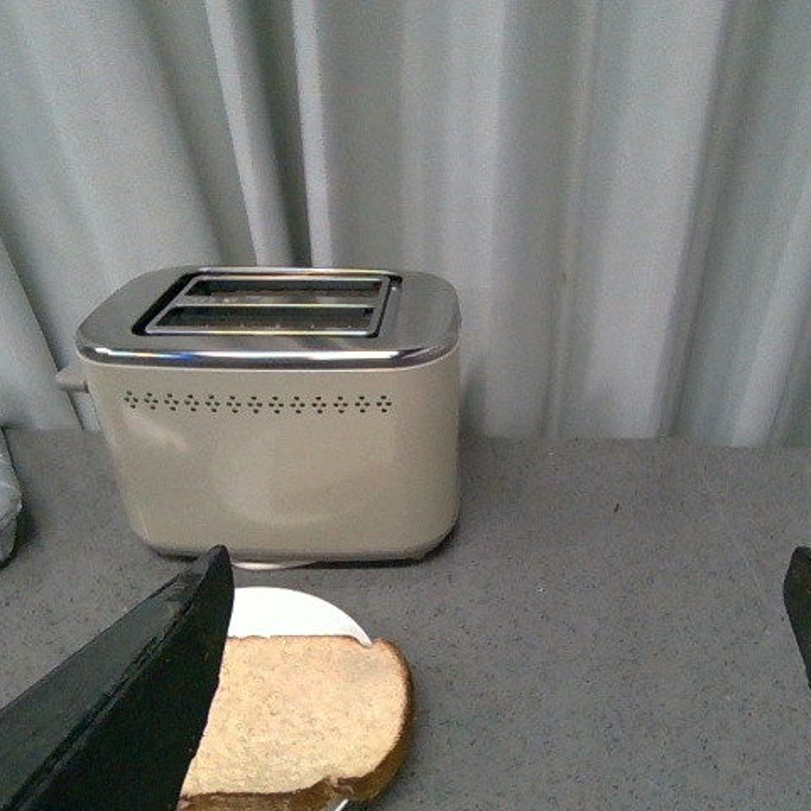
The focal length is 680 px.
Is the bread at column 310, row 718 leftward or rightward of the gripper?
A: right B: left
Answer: B
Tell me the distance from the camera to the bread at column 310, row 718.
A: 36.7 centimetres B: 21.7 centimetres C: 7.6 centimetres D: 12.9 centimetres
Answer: A
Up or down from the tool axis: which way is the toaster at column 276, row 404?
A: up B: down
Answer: B
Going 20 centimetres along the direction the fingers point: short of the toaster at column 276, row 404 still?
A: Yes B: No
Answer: A
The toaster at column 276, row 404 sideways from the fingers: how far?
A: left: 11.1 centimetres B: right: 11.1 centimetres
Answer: A
